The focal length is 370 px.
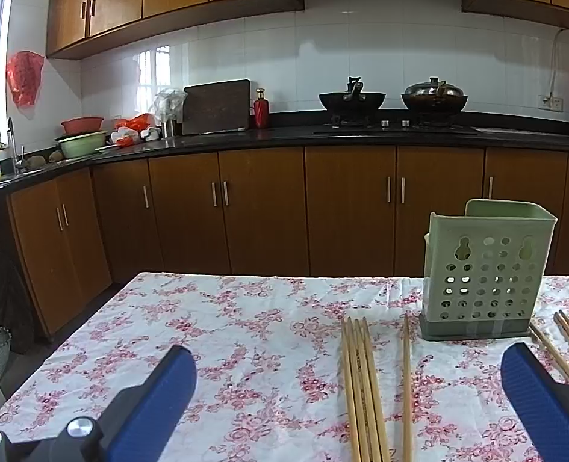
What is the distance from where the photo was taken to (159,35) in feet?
6.50

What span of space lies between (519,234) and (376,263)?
1271mm

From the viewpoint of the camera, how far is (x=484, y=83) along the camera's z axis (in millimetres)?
1683

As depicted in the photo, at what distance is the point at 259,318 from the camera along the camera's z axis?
0.43m

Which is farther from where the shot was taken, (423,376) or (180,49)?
(180,49)

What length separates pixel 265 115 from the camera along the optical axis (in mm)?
1935

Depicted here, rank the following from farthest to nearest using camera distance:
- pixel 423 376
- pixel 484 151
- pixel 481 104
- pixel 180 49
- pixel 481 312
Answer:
1. pixel 180 49
2. pixel 481 104
3. pixel 484 151
4. pixel 481 312
5. pixel 423 376

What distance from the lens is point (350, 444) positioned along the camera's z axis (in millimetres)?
241

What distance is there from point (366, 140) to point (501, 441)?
131.0cm

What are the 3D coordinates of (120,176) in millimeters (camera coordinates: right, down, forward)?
(-817, -268, 1684)

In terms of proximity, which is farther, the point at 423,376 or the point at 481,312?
the point at 481,312

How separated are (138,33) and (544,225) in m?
2.27

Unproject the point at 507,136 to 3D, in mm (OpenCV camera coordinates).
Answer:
(940, -425, 1343)

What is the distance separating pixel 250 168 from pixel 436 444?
4.583 feet

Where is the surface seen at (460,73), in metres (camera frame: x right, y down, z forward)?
(0.912, -0.871, 1.699)

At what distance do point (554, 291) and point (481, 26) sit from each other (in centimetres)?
182.7

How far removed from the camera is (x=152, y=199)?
1.68m

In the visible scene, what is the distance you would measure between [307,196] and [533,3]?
57.48 inches

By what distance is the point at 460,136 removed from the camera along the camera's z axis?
4.408 feet

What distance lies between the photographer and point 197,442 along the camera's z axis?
25.5 centimetres

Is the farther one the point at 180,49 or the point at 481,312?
the point at 180,49

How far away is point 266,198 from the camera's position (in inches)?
61.47

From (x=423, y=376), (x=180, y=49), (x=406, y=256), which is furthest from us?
(x=180, y=49)
